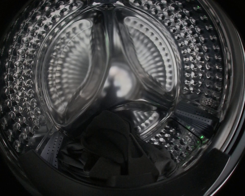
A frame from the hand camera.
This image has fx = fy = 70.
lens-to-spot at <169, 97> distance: 21.7 centimetres
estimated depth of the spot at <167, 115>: 22.9 centimetres
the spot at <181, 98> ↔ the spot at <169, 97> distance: 5.5 centimetres
